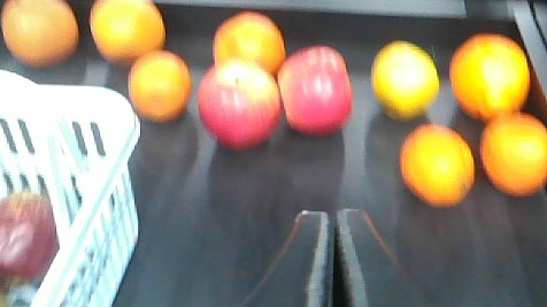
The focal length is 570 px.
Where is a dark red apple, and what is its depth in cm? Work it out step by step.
Pixel: (316, 92)
Opposite edges: (305, 49), (327, 134)
Size in the image = √((327 - 305)² + (134 - 49)²) = 88 px
Real size ≈ 10.4 cm
Depth = focal length · real size / size in the image = 570 · 10.4 / 88 = 67.4 cm
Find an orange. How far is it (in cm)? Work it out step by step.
Pixel: (437, 161)
Opposite edges: (400, 165), (474, 165)
Size in the image = 474 - 400 = 74 px
Real size ≈ 7.3 cm
Depth = focal length · real size / size in the image = 570 · 7.3 / 74 = 56.2 cm
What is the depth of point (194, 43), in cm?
83.8
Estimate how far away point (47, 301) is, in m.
0.346
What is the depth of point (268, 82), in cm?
63.7
